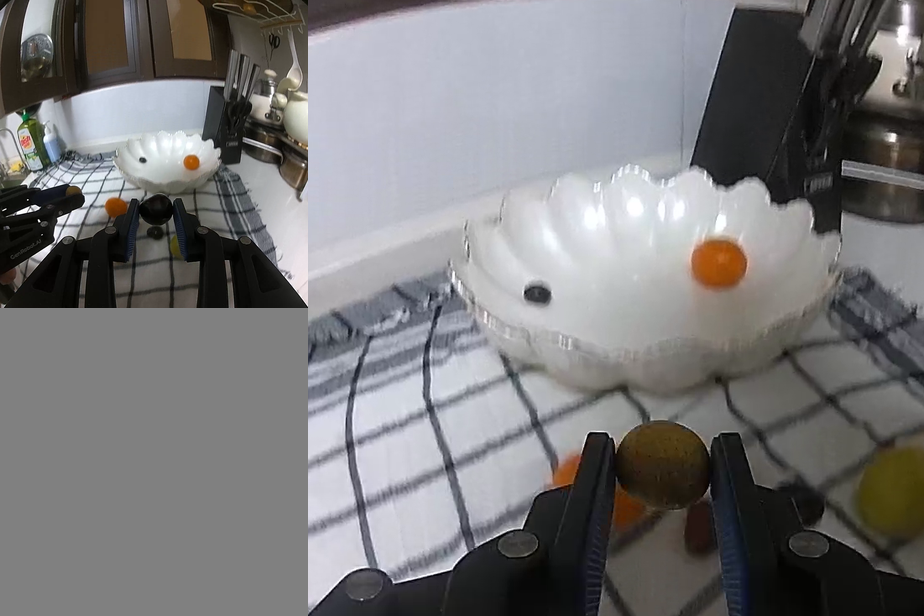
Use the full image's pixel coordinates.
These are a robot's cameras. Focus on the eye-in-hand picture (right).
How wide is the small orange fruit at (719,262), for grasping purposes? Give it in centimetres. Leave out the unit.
5
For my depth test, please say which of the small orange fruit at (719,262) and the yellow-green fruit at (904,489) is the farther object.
small orange fruit
